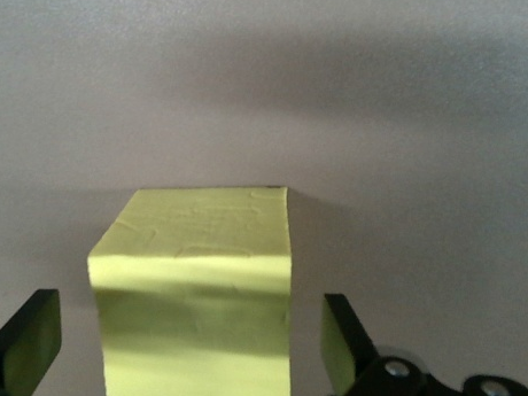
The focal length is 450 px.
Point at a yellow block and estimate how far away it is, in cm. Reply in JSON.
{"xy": [188, 270], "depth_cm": 13.8}
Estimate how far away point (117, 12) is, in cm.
17.6
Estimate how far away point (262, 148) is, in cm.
18.5
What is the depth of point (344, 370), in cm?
12.2
